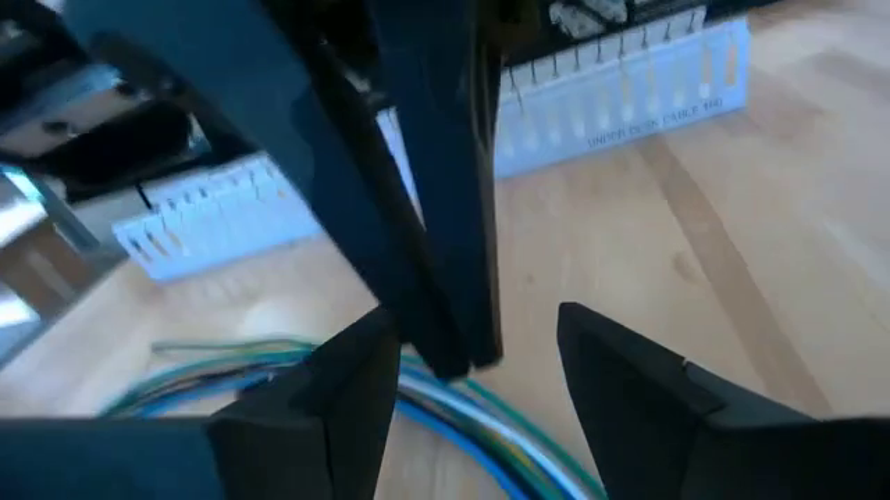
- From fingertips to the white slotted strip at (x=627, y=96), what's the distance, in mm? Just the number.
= 198
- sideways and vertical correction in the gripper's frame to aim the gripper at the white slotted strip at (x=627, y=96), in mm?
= 93 to the right; 48 up
